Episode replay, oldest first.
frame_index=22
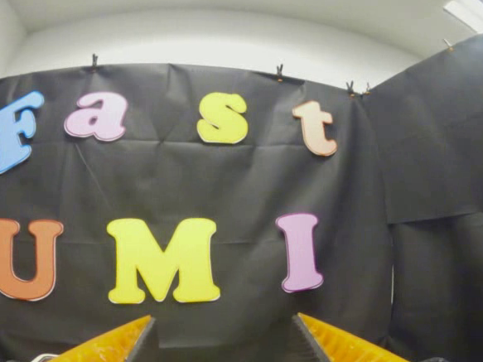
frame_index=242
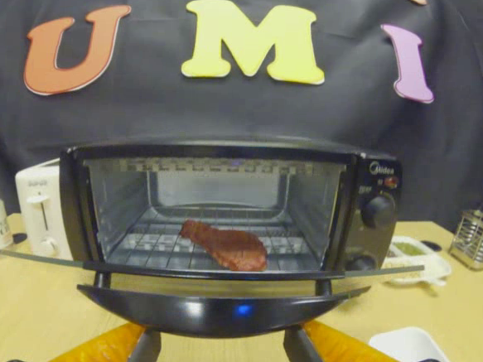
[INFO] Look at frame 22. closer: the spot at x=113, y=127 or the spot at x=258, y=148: the spot at x=113, y=127
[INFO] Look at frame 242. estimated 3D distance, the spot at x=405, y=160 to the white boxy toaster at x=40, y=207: 87.7 centimeters
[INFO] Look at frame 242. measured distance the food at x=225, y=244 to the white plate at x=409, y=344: 23.1 centimeters
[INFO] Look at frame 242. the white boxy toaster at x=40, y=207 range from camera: 29.7 centimeters
